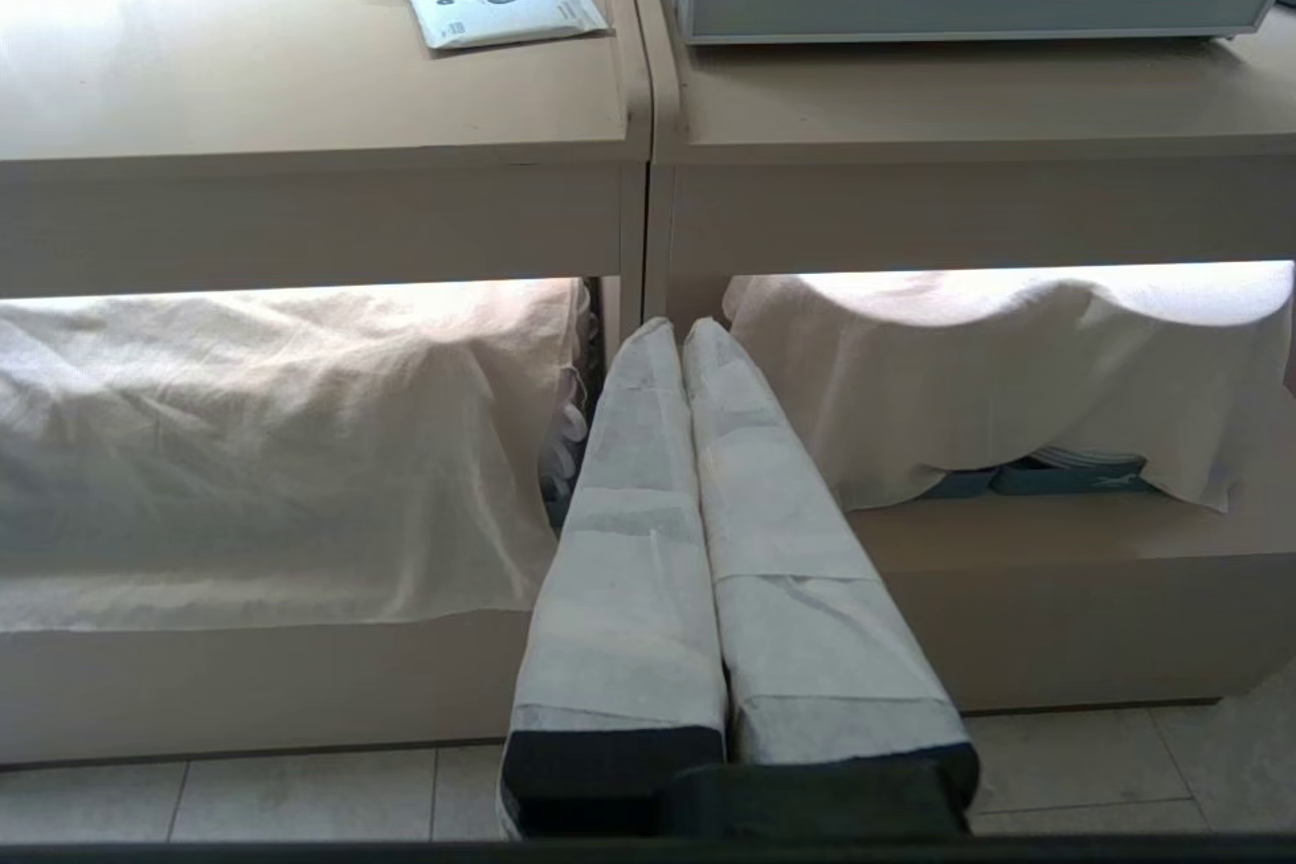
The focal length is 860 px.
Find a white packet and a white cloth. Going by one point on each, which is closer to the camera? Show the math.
White packet: at (543, 8), depth ≈ 59.0 cm
White cloth: at (143, 462), depth ≈ 80.2 cm
Comparison: 59.0 < 80.2
Closer: white packet
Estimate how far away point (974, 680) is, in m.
1.070
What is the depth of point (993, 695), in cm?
110.1
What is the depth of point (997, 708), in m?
1.143
